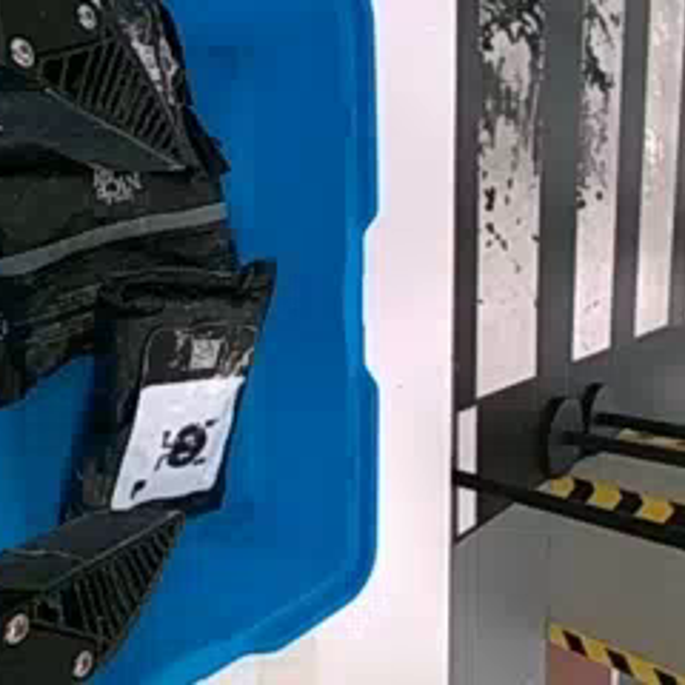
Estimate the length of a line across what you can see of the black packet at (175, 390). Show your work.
Actual span ≈ 6.4 cm
Opposite edges: (98, 378), (237, 400)
Span in pixels = sqrt((237 - 98)^2 + (400 - 378)^2) = 141 px
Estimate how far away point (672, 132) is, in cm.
324.8
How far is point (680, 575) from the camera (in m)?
2.21
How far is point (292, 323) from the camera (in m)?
0.34
